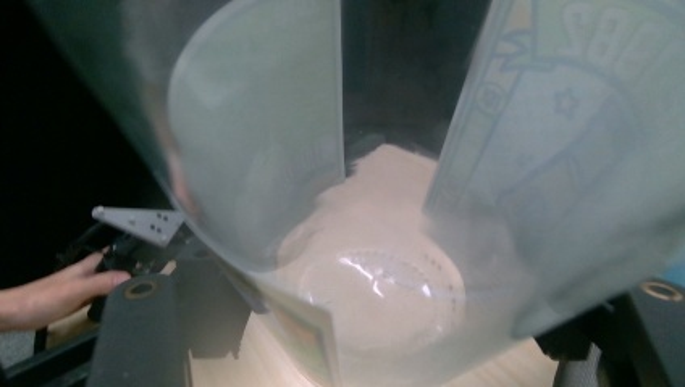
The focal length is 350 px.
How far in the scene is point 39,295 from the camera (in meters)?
0.346

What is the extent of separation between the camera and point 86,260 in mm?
378

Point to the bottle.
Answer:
[380, 242]

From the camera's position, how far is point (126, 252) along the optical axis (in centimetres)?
35.8

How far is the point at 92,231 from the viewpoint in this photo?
0.389m

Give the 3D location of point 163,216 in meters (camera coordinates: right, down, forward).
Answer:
(-0.193, 0.025, 0.380)

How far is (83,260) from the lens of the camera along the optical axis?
381 mm

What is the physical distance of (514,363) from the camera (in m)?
0.336

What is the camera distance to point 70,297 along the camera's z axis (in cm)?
34.5

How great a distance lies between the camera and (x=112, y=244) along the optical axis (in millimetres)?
378
